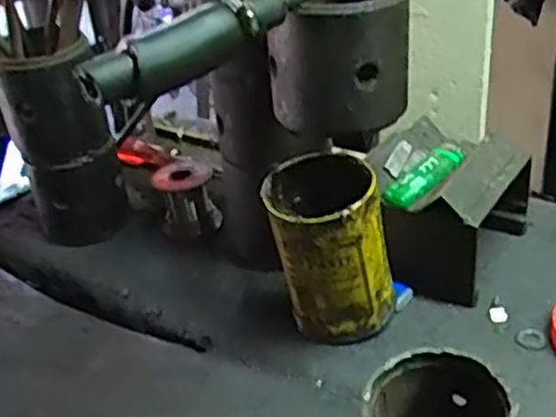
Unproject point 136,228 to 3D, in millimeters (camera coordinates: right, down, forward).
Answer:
(-134, 19, 699)

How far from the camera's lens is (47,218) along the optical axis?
65.8cm

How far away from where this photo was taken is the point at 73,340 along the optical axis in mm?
555

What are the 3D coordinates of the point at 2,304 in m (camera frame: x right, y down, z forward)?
(-0.227, 0.079, 0.609)

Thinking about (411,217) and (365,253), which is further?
(411,217)

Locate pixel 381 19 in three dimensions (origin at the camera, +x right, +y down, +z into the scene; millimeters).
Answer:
(61, -111, 426)

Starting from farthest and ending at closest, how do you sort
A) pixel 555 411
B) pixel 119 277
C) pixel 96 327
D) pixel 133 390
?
pixel 119 277 → pixel 96 327 → pixel 133 390 → pixel 555 411

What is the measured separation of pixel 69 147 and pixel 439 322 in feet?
1.09

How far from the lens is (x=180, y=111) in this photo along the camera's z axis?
0.85 meters

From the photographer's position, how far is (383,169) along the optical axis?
54.4 cm

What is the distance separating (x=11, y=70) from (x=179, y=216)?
185 mm

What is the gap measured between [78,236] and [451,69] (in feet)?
1.42

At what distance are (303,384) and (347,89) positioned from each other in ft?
0.65

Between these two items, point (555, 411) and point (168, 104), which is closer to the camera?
point (555, 411)

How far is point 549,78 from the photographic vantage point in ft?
3.32

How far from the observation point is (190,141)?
83.0cm

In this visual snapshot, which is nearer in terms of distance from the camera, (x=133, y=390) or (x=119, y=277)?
(x=133, y=390)

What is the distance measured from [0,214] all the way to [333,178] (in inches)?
14.93

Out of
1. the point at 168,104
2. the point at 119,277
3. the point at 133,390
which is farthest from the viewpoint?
the point at 168,104

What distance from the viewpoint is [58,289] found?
0.67 m

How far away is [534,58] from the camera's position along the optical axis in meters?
1.00

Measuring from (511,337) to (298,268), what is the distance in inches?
6.33

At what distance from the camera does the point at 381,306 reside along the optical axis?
50.0 centimetres
